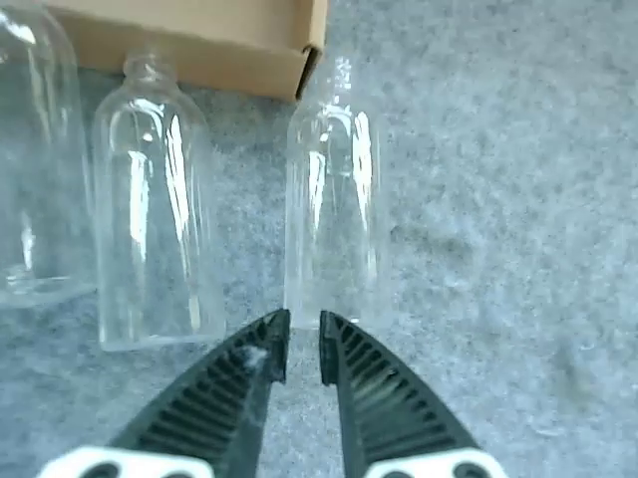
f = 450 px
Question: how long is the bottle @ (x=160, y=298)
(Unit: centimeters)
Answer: 11.6

